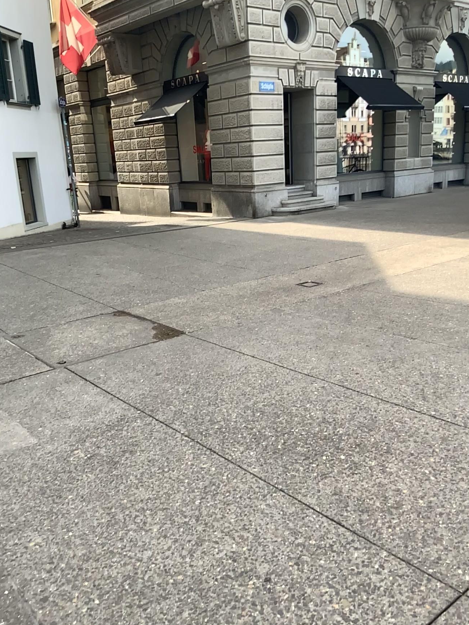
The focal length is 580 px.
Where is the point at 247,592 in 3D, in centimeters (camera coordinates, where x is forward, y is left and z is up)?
(199, -4, -97)

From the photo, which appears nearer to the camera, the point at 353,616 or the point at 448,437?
the point at 353,616

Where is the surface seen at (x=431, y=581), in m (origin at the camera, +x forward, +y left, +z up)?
(1.98, -0.68, -0.92)

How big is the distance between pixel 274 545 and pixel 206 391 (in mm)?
1614

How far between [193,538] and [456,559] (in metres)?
0.99

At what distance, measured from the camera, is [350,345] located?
4400mm

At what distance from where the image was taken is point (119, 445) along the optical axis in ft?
10.1

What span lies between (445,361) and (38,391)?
2.78 meters

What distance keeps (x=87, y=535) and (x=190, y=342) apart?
251 centimetres

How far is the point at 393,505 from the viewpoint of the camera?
7.92ft

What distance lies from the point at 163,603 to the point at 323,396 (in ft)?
5.97

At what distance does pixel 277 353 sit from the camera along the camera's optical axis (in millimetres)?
4351

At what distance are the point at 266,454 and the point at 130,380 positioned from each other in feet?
4.70

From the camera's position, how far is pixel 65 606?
2.00m

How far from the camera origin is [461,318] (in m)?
4.87

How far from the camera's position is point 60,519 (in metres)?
2.48

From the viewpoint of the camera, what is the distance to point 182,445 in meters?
3.05

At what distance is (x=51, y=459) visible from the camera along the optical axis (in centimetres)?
299

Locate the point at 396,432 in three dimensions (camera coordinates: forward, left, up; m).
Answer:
(3.03, -0.85, -0.63)
